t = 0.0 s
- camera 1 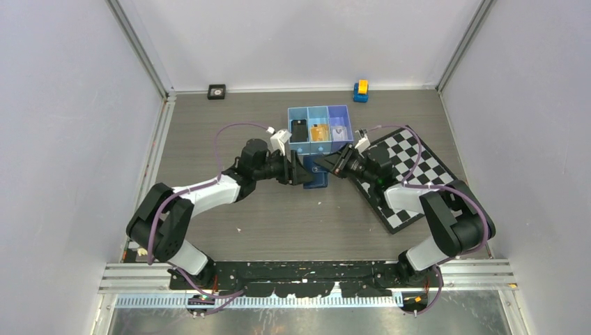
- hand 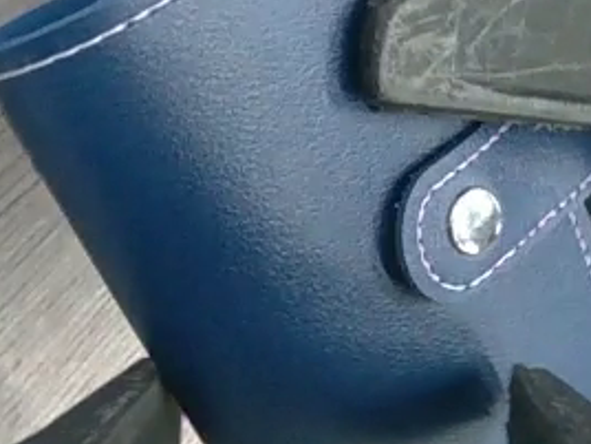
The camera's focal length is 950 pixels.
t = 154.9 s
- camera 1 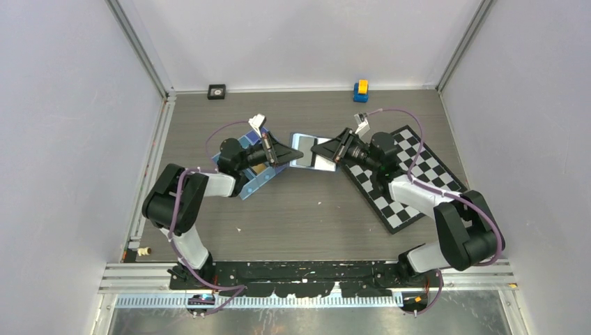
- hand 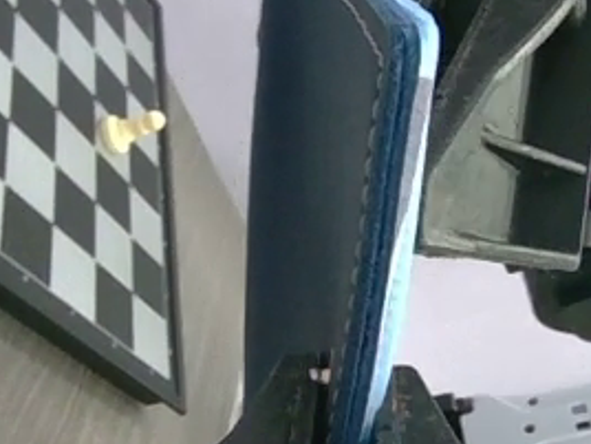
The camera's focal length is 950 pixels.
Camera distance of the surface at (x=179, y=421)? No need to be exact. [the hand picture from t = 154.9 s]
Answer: Depth: 551 millimeters.
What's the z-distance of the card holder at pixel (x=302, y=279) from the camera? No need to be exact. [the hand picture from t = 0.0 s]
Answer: Approximately 127 millimeters.
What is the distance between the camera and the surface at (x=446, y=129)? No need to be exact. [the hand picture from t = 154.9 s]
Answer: Roughly 178 millimeters from the viewpoint.
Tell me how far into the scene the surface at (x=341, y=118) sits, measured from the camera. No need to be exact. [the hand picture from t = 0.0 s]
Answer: It's roughly 124 millimeters from the lens.
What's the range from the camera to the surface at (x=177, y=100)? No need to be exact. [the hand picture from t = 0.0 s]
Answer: That's 115 millimeters.
